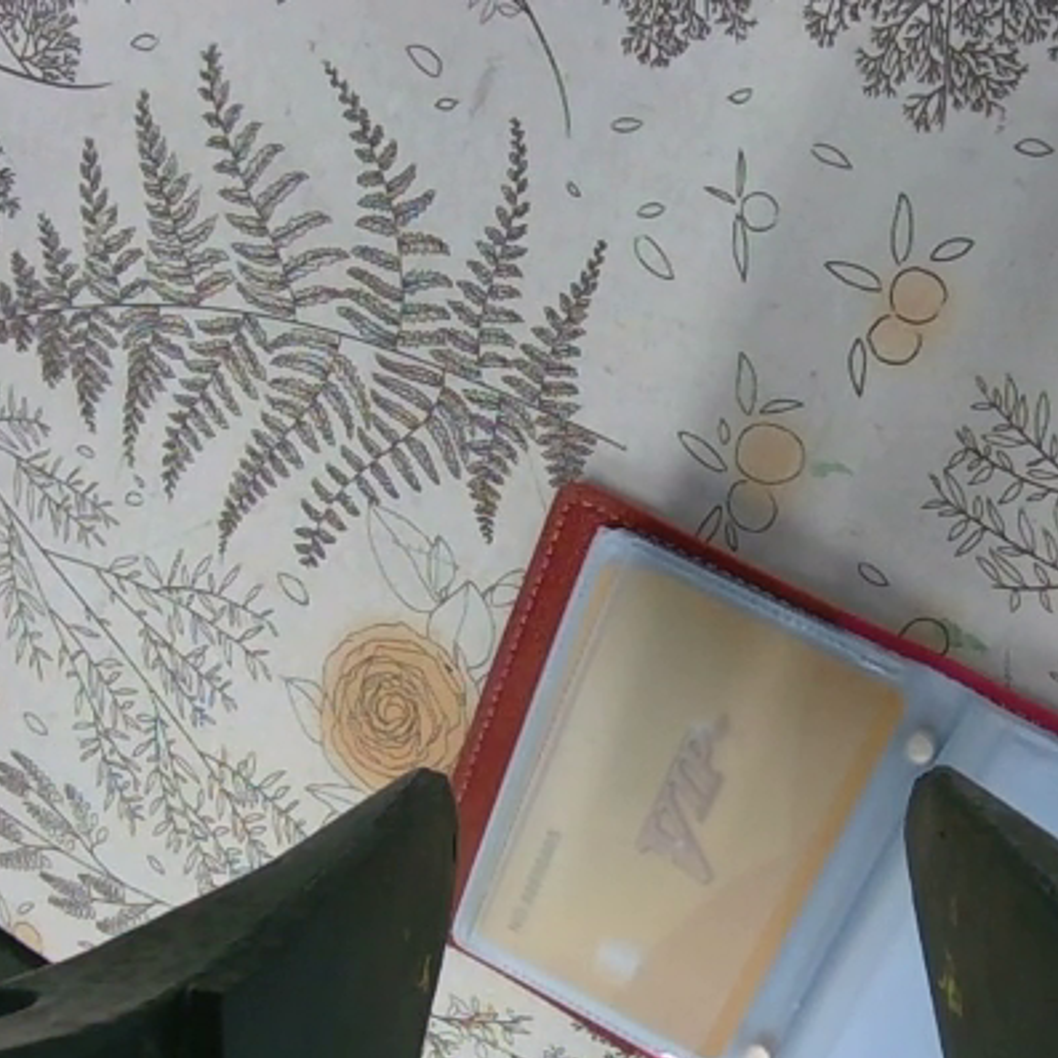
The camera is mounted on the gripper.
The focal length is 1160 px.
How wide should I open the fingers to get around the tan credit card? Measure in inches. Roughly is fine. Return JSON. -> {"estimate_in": 2}
